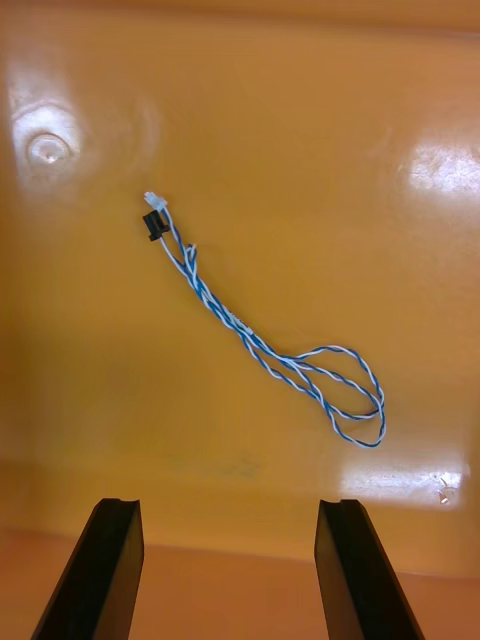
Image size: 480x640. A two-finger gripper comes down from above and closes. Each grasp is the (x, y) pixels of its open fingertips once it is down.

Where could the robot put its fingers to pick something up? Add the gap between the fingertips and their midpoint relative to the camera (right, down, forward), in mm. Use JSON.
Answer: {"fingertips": [[126, 227], [192, 221]], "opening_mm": 29, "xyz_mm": [-31, -41, 170]}

